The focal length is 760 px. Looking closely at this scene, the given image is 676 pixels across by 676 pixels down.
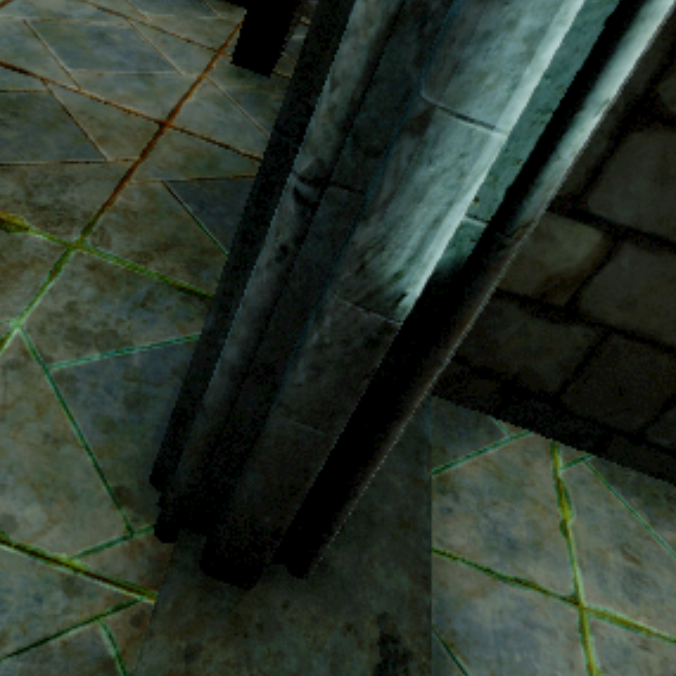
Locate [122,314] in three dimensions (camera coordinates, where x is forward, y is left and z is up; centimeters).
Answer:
(253, 75, 9)

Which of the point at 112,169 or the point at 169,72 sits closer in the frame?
the point at 112,169

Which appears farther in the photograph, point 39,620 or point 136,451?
point 136,451

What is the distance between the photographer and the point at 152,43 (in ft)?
14.2

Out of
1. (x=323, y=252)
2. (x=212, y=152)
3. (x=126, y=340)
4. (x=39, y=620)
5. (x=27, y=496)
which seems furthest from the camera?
(x=212, y=152)

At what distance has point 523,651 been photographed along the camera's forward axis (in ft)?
7.15

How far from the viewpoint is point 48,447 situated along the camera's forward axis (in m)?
2.03

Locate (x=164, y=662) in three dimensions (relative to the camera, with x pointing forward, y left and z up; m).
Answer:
(1.69, 0.39, -0.71)

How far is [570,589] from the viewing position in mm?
2413

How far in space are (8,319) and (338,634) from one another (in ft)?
4.45

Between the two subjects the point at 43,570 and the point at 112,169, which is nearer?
the point at 43,570

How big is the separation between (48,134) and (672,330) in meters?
2.57

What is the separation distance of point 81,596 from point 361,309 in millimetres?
1015

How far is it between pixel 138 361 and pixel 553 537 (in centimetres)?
142

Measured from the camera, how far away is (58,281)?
2523mm

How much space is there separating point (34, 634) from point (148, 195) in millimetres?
1929

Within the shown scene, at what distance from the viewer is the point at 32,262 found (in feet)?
8.34

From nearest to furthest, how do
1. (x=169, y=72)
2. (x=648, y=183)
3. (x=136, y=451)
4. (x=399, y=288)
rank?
(x=399, y=288) < (x=136, y=451) < (x=648, y=183) < (x=169, y=72)

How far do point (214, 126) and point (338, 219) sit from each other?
8.77 feet

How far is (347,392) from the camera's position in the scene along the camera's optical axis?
148cm

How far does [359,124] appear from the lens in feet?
4.13

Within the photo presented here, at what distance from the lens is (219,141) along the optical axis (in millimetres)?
3712

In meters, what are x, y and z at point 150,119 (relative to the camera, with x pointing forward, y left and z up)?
(3.62, 0.95, 1.09)
